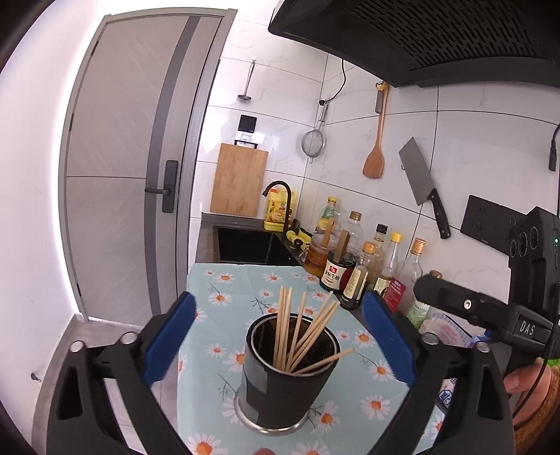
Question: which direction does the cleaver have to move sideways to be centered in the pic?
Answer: left

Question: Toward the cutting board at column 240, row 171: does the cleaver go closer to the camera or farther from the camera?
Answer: farther

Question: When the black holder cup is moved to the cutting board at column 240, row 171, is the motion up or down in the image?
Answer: up

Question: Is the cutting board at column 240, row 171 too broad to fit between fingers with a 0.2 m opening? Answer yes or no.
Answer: yes

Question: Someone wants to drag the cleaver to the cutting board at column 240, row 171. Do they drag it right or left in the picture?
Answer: left

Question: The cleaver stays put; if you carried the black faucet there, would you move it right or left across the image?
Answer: right

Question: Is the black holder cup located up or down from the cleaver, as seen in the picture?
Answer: down

